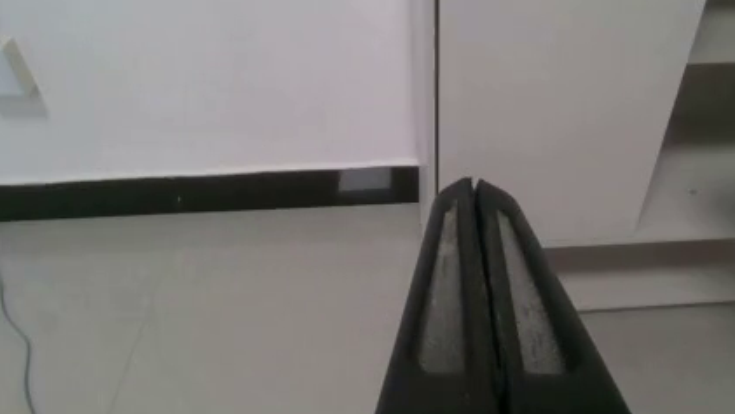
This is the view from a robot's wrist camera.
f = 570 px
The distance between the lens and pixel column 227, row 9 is 33.1 inches.
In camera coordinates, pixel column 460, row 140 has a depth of 24.8 inches.
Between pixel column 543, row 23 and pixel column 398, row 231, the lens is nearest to pixel column 543, row 23.
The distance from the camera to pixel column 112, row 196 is 40.4 inches.
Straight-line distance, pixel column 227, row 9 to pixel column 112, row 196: 15.9 inches.
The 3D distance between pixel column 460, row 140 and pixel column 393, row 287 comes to 13.2 inches.
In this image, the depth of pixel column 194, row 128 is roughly 37.8 inches.
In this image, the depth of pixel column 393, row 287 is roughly 35.1 inches.
